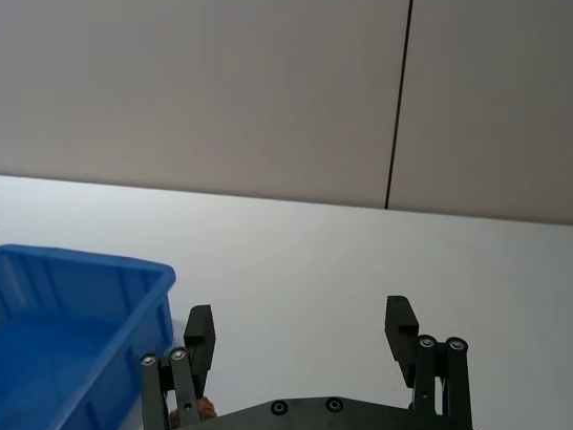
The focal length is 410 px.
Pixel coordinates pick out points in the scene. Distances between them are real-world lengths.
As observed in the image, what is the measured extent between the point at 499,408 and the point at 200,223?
38.6 centimetres

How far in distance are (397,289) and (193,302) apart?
0.209m

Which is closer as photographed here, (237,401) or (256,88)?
(237,401)

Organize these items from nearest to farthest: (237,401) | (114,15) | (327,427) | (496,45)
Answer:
(327,427) → (237,401) → (496,45) → (114,15)

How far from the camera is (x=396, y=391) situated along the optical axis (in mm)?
327

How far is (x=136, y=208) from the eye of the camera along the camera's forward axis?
0.585m

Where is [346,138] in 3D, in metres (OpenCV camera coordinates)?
(0.080, -0.101, 0.545)

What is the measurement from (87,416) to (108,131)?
0.455 m

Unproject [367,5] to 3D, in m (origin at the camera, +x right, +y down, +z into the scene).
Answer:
(0.093, -0.238, 0.462)

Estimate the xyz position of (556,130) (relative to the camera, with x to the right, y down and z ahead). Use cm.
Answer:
(32.2, -10.1, 48.5)

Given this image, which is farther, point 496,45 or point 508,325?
point 496,45

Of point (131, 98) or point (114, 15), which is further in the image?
point (131, 98)

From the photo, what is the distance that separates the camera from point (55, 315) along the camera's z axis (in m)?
0.394

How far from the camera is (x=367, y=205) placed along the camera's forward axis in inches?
23.13

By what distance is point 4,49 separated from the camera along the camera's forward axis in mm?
574

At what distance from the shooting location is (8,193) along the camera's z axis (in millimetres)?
621

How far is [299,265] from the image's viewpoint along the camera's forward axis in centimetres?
46.7

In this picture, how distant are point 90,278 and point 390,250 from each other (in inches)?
12.74

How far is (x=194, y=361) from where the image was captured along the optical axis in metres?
0.152

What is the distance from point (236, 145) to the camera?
0.583 metres

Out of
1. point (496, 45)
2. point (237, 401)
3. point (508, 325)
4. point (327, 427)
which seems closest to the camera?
point (327, 427)

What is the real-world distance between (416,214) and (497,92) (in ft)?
0.598

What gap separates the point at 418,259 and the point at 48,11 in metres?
0.567
